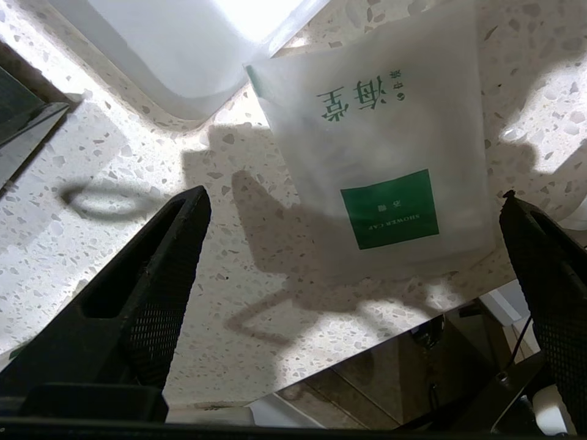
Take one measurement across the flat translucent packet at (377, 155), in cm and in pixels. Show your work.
Physical size: about 6.4 cm
Edge pixels: (293, 181), (482, 124)
Size in pixels = sqrt((482 - 293)^2 + (181 - 124)^2) = 197 px
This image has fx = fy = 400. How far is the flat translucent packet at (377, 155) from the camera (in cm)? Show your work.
Depth = focal length * physical size / size in pixels = 400 * 6.4 / 197 = 13.0 cm
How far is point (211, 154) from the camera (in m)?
0.147
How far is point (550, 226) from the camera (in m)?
0.109
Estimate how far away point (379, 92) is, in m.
0.117
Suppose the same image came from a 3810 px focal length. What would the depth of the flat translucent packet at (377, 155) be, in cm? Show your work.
Depth = focal length * physical size / size in pixels = 3810 * 6.4 / 197 = 123.8 cm
